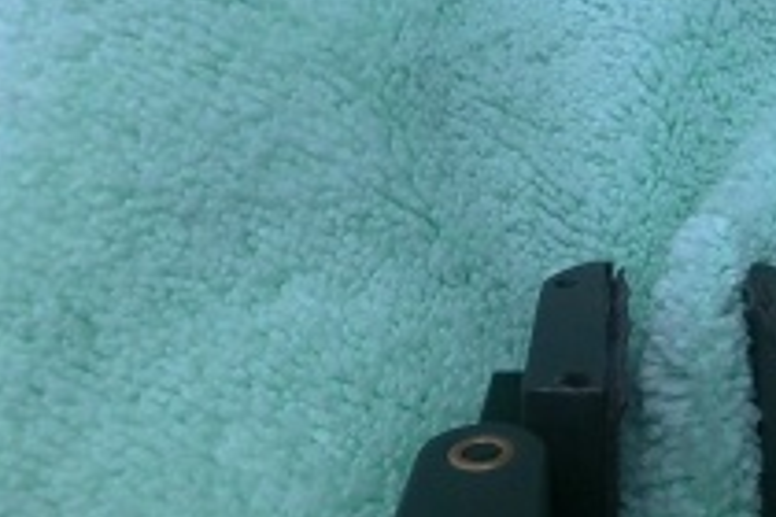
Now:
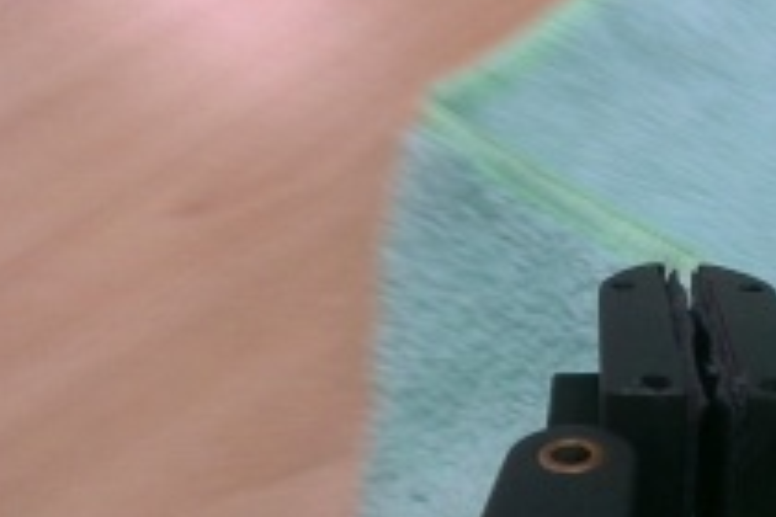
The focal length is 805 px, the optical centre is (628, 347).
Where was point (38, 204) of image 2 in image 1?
out of view
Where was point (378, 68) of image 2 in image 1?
out of view
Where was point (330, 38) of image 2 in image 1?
out of view
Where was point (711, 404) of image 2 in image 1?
on the gripper
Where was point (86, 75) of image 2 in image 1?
out of view
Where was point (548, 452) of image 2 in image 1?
on the gripper
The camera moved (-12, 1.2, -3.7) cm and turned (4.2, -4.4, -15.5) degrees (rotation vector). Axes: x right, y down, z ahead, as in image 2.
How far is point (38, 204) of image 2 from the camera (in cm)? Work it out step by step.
Match in image 1: out of view, so can't triangulate
Depth by eye ≈ 16.0 cm
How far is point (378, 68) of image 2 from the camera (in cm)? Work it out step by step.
Match in image 1: out of view, so can't triangulate
Depth by eye ≈ 17.6 cm
